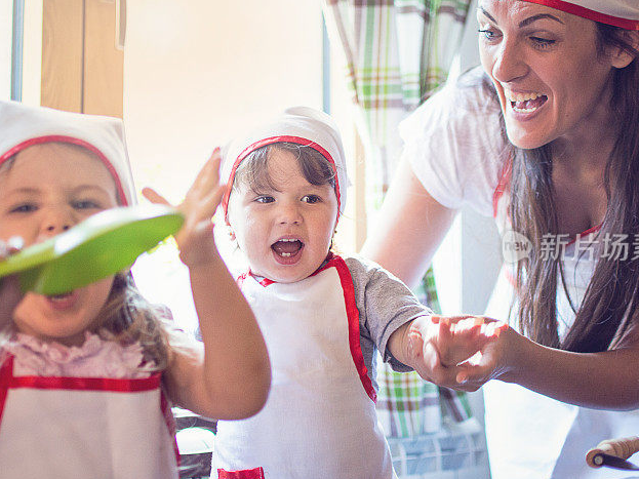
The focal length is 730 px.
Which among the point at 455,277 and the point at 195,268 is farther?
the point at 455,277

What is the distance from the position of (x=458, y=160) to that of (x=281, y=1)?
3.92 feet

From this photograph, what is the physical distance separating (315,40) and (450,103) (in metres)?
1.10

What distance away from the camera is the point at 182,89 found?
6.49 feet

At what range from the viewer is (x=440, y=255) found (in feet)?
7.36

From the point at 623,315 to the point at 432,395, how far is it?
988 millimetres

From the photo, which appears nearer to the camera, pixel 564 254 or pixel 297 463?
pixel 297 463

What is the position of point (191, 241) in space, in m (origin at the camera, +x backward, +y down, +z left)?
(-0.56, 0.00, 0.10)

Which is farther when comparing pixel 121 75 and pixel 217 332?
pixel 121 75

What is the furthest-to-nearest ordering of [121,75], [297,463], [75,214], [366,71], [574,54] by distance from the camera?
[366,71]
[121,75]
[574,54]
[297,463]
[75,214]

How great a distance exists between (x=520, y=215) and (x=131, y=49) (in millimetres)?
1165

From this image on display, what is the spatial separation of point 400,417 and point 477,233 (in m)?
0.59

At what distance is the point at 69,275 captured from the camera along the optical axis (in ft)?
1.38

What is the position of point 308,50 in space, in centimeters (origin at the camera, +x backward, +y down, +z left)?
(-230, -59, 4)

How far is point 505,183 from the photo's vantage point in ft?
4.08

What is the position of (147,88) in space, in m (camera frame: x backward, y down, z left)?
(-1.90, -0.39, 0.45)

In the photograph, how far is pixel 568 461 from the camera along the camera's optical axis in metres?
1.20

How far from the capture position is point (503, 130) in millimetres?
1251

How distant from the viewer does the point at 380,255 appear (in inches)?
48.1

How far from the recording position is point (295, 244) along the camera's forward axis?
90 cm

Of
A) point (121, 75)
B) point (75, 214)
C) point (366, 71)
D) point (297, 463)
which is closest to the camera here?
point (75, 214)

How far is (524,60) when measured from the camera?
102 centimetres

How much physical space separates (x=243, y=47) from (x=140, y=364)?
5.55 ft
